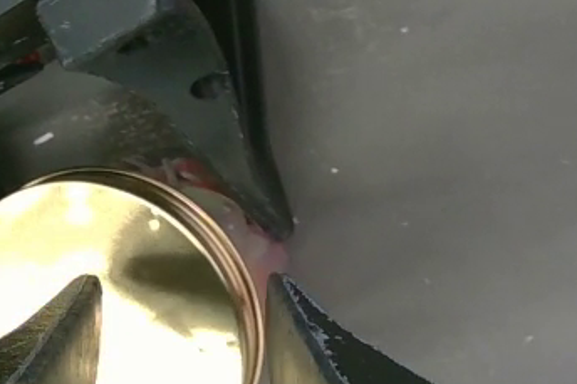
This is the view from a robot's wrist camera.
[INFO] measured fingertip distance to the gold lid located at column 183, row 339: 0.5 inches
